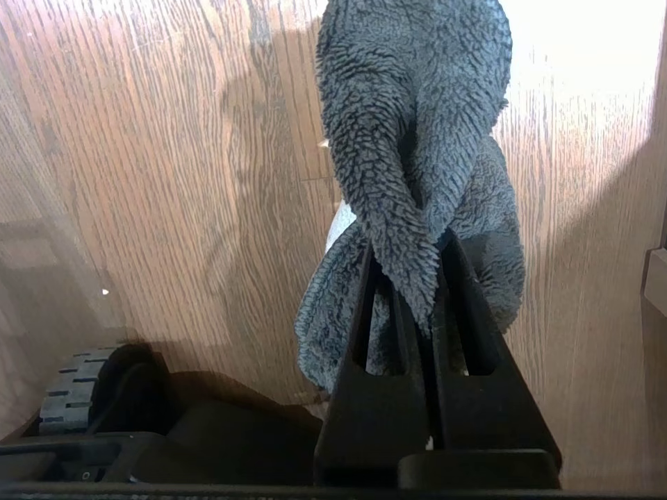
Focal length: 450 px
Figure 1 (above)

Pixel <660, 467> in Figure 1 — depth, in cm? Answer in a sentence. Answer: The range from the camera to pixel <660, 467> in Figure 1 is 59.7 cm.
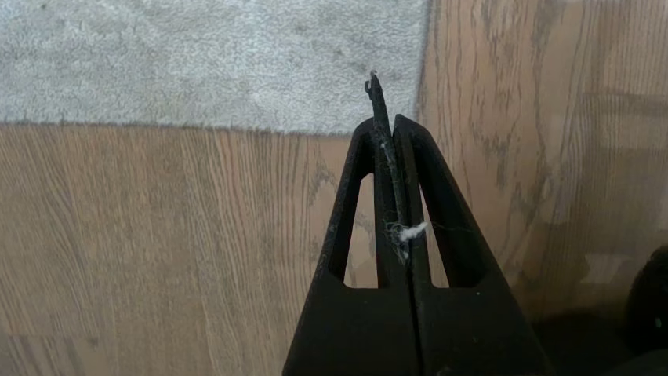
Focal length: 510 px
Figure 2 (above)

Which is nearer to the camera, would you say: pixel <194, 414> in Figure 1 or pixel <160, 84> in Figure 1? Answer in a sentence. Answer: Of pixel <160, 84> in Figure 1 and pixel <194, 414> in Figure 1, the one nearer the lens is pixel <160, 84> in Figure 1.
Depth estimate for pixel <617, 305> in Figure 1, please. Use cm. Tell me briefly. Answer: The depth at pixel <617, 305> in Figure 1 is 49.8 cm.
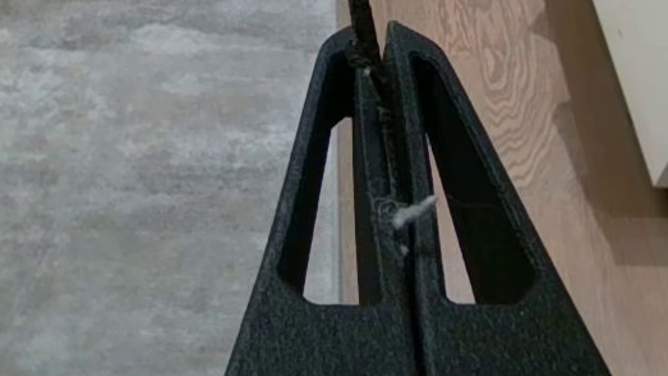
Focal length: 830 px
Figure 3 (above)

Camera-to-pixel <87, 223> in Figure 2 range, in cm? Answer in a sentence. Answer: Along the camera's viewing axis, pixel <87, 223> in Figure 2 is 56.7 cm out.
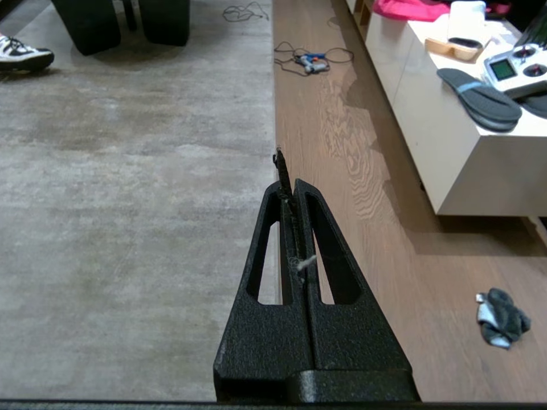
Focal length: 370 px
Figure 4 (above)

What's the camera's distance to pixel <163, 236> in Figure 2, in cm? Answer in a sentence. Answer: The estimated depth of pixel <163, 236> in Figure 2 from the camera is 56.7 cm.
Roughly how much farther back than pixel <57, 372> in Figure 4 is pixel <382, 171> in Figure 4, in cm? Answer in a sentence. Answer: Subtracting the depth of pixel <57, 372> in Figure 4 from that of pixel <382, 171> in Figure 4 gives 54.5 cm.
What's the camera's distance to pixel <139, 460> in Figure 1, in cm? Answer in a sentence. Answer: Along the camera's viewing axis, pixel <139, 460> in Figure 1 is 36.4 cm out.
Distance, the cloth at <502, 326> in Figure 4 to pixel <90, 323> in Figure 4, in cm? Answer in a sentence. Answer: The Euclidean distance from the cloth at <502, 326> in Figure 4 to pixel <90, 323> in Figure 4 measures 107.4 cm.
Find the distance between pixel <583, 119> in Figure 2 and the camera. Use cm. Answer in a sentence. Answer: The estimated depth of pixel <583, 119> in Figure 2 from the camera is 47.5 cm.
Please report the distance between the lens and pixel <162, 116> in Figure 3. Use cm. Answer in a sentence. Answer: Relative to the camera, pixel <162, 116> in Figure 3 sits at a depth of 142.0 cm.
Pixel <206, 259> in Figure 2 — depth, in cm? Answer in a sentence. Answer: The distance from the camera to pixel <206, 259> in Figure 2 is 57.8 cm.
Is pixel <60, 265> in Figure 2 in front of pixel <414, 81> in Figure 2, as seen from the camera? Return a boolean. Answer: False
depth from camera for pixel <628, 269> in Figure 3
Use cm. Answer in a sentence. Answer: Pixel <628, 269> in Figure 3 appears at a camera distance of 130.2 cm.
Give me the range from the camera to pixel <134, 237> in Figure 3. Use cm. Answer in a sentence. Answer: The photo places pixel <134, 237> in Figure 3 at a depth of 128.4 cm.
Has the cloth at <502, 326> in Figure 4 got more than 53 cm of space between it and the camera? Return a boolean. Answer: True
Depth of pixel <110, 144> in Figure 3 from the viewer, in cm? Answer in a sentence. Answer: The range from the camera to pixel <110, 144> in Figure 3 is 138.3 cm.
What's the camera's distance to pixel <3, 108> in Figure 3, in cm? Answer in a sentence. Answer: Measured from the camera, pixel <3, 108> in Figure 3 is 141.3 cm away.
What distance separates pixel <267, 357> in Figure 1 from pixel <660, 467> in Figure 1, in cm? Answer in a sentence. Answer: The Euclidean distance from pixel <267, 357> in Figure 1 to pixel <660, 467> in Figure 1 measures 58.4 cm.
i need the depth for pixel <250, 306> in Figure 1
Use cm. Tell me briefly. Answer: Pixel <250, 306> in Figure 1 is at a depth of 52.8 cm.
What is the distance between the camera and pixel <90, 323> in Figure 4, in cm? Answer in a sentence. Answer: From where the picture was taken, pixel <90, 323> in Figure 4 is about 94.0 cm away.
